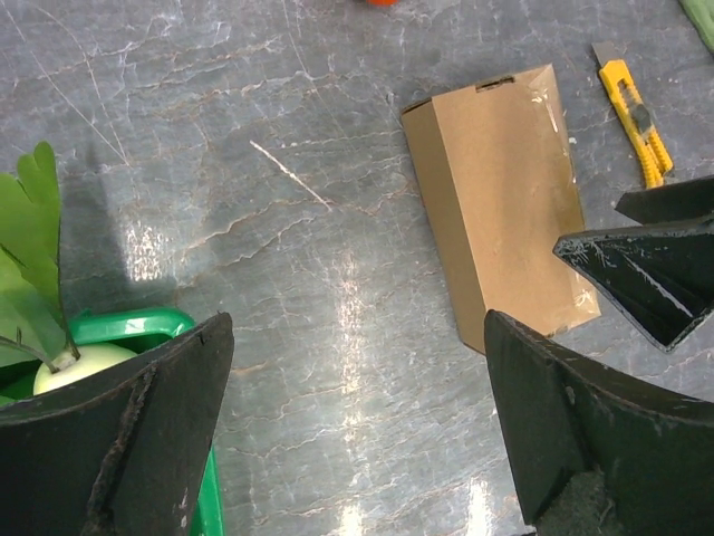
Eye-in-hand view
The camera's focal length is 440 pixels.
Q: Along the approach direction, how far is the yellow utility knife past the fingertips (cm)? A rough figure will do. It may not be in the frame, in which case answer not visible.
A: The forward distance from the fingertips along the gripper's pointing direction to the yellow utility knife is 24 centimeters.
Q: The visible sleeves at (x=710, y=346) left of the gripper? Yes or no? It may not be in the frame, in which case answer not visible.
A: not visible
